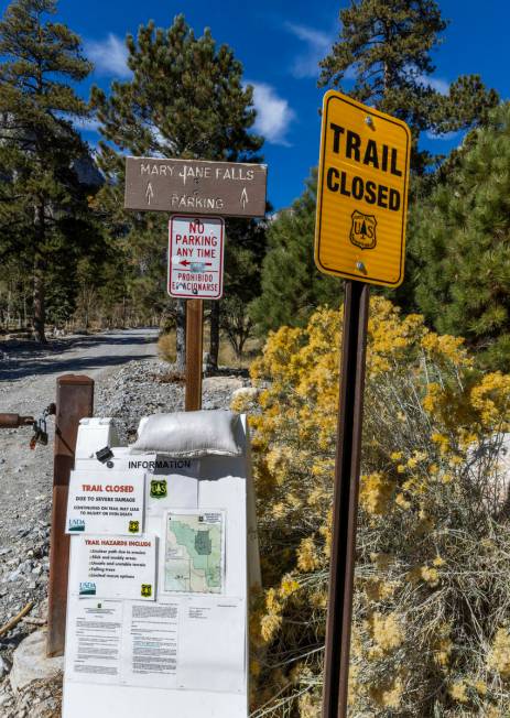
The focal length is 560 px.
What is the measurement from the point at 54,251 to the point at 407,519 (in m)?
21.8

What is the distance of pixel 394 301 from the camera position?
384 inches

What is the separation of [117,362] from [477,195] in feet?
42.9

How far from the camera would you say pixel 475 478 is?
236cm

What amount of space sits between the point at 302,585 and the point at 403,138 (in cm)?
156

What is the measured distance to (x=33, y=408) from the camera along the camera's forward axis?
9.52 m

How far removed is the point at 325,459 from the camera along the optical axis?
247 cm

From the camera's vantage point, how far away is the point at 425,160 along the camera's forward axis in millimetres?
13492

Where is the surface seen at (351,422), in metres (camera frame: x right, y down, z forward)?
(0.27, 0.17, 1.54)

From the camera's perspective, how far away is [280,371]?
2740mm

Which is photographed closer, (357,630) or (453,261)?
(357,630)

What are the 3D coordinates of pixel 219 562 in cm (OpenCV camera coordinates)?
(-12, 71, 196)

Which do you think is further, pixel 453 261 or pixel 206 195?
pixel 453 261

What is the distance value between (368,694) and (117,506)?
1068 mm

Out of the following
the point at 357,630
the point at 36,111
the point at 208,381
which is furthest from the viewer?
the point at 36,111

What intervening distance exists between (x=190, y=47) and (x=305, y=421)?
1313 centimetres

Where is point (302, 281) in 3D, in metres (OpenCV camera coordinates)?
(0.92, -1.51, 10.92)

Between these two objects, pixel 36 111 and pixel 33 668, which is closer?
pixel 33 668

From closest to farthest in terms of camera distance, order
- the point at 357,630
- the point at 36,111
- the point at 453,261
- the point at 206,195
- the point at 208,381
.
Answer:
the point at 357,630 → the point at 206,195 → the point at 453,261 → the point at 208,381 → the point at 36,111

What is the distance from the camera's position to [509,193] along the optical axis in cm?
519

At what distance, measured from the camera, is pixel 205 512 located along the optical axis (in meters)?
1.98

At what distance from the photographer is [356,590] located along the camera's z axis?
7.13 feet

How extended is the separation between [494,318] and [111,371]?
10736 mm
